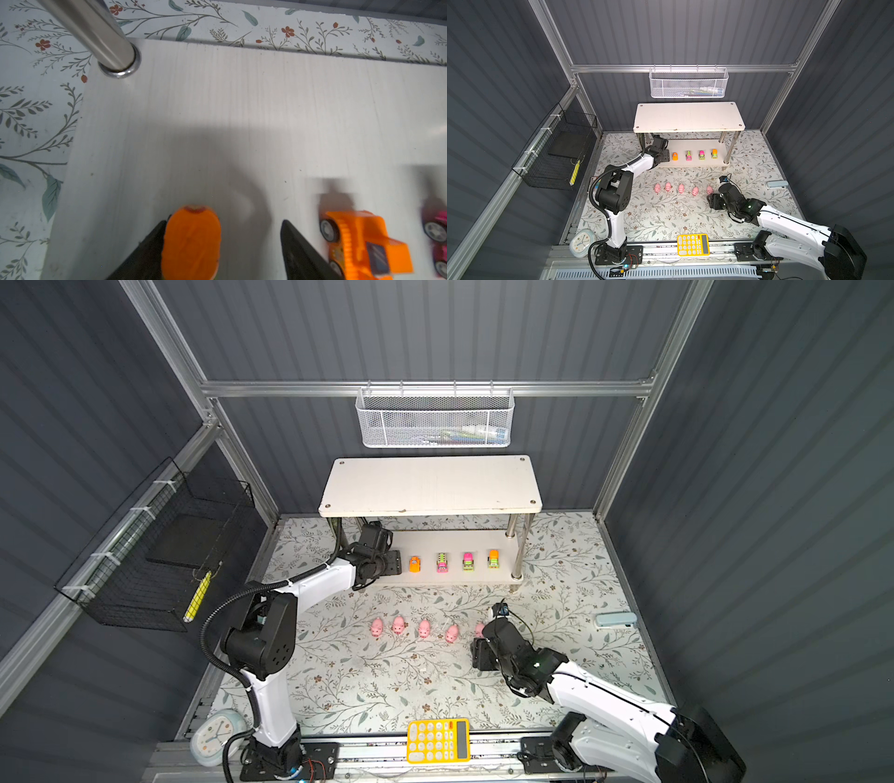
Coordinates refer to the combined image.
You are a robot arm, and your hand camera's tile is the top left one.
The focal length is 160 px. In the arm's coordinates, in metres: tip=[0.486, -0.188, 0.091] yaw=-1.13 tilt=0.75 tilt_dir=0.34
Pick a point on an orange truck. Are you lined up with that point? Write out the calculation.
Orange truck: pixel (363, 242)
Spot straight below the gripper: (221, 227)
Offset right in the image ≈ 0.077 m
Offset up in the image ≈ -0.004 m
Image right, in the arm's axes = (cos(yaw), sin(yaw)) = (cos(-1.13), sin(-1.13)) = (0.427, -0.904)
Image up, in the arm's axes = (-sin(yaw), cos(yaw)) = (0.904, 0.427)
Move = offset right × image right + offset up × image up = 0.077 × (0.427, -0.904) + (-0.004) × (0.904, 0.427) = (0.029, -0.071) m
Goal = tip + move = (0.486, -0.188) + (0.029, -0.071) = (0.515, -0.259) m
Length of the move = √(0.029² + (-0.071)²) = 0.077 m
Lined up (within 0.02 m)? 0.077 ≥ 0.02, so no
